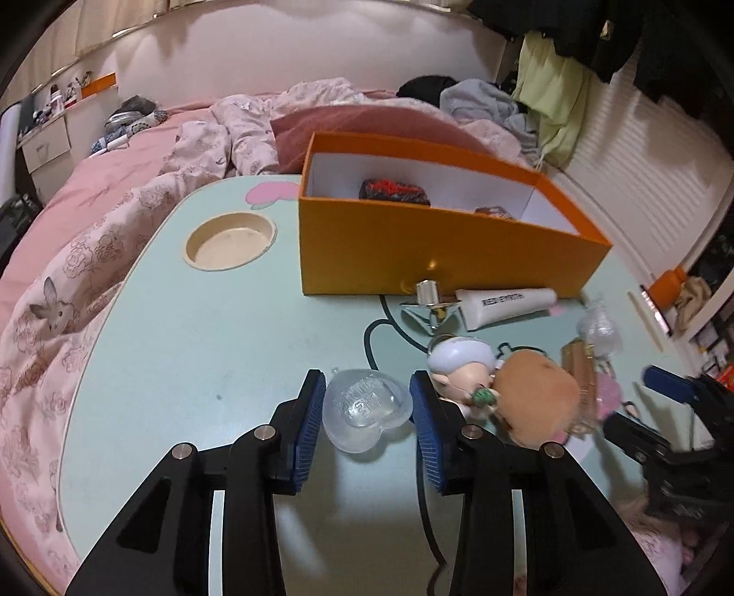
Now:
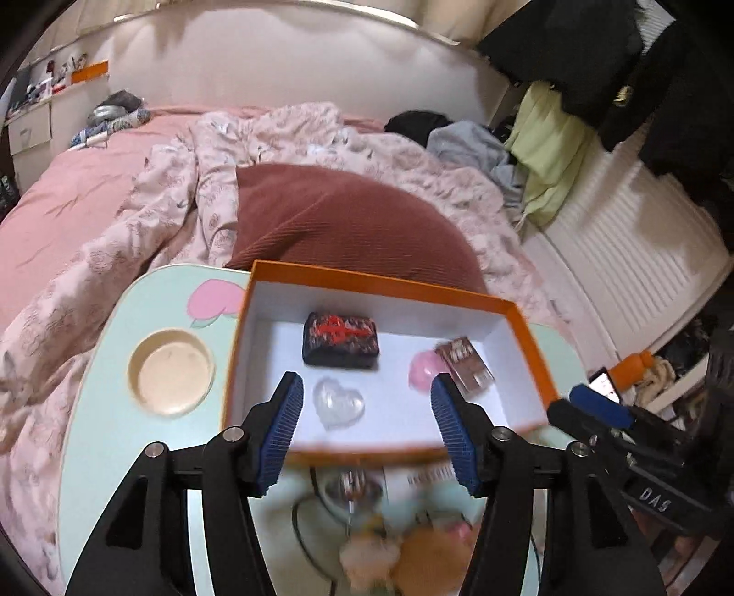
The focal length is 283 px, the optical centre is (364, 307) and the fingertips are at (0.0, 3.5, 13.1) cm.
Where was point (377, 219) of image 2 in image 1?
[407, 125]
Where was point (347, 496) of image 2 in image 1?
[424, 310]
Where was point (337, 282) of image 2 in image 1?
[387, 150]
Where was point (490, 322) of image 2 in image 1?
[524, 196]
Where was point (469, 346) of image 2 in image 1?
[510, 211]
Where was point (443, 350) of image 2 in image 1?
[483, 211]
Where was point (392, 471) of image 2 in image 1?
[465, 295]
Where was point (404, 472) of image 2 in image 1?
[478, 296]
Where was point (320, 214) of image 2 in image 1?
[358, 122]
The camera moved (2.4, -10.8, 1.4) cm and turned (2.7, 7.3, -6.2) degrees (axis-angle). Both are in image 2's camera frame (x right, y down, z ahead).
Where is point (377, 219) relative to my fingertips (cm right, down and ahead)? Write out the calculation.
Same point in image 1: (407, 125)
Lens distortion: too large to triangulate
Depth by eye ≈ 29.0 cm
Right of the camera ≈ 1.4 cm
Down from the camera ≈ -9.3 cm
Offset = (right, down, depth) − fingertips = (1.4, -9.3, 29.0) − (0.0, 3.5, 13.1) = (1.4, -12.8, 15.9) cm
If I closed now, would that point be between the fingertips? no
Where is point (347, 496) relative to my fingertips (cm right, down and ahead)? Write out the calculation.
Same point in image 1: (424, 310)
Lens distortion: too large to triangulate
Depth by eye ≈ 15.1 cm
Right of the camera ≈ -1.1 cm
Down from the camera ≈ 12.1 cm
Offset = (right, down, depth) − fingertips = (-1.1, 12.1, 15.1) − (0.0, 3.5, 13.1) = (-1.1, 8.6, 2.0) cm
If I closed now, would that point be between the fingertips? no
